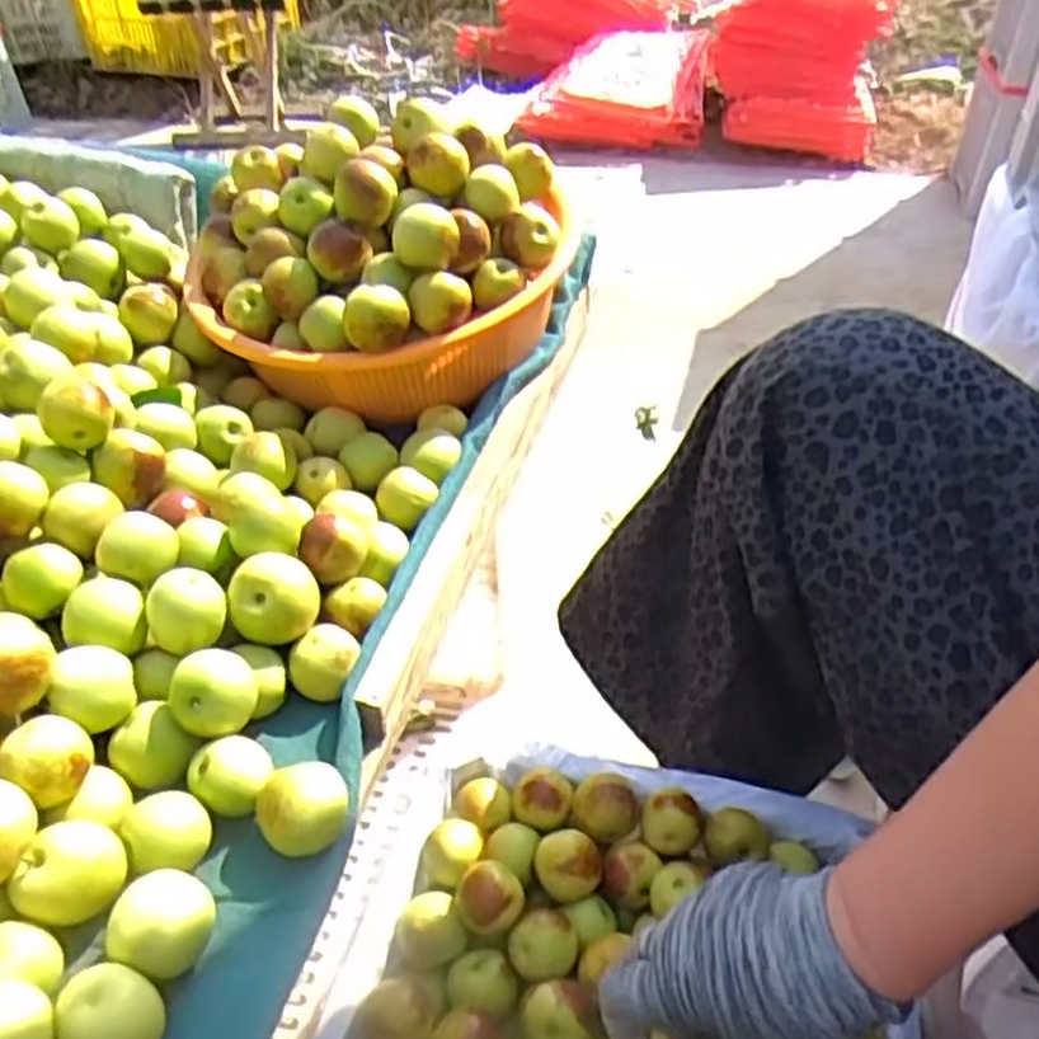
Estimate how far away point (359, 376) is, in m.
0.553
